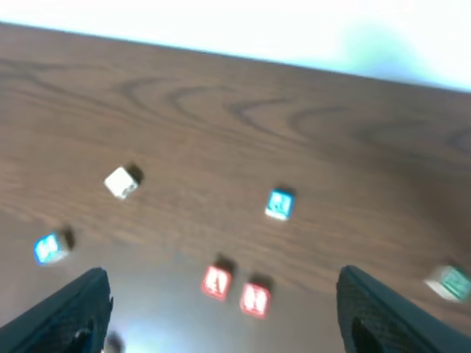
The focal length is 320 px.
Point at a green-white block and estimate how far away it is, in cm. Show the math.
Position in the image: (450, 284)
Endpoints: (439, 295), (461, 271)
Size in pixels = √((461 − 439)² + (295 − 271)²) = 33 px
Actual size ≈ 4.1 cm
Depth = focal length × actual size ÷ size in pixels = 320 × 4.1 ÷ 33 = 39.8 cm
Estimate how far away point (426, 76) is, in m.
0.512
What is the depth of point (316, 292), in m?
0.430
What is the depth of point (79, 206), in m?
0.493
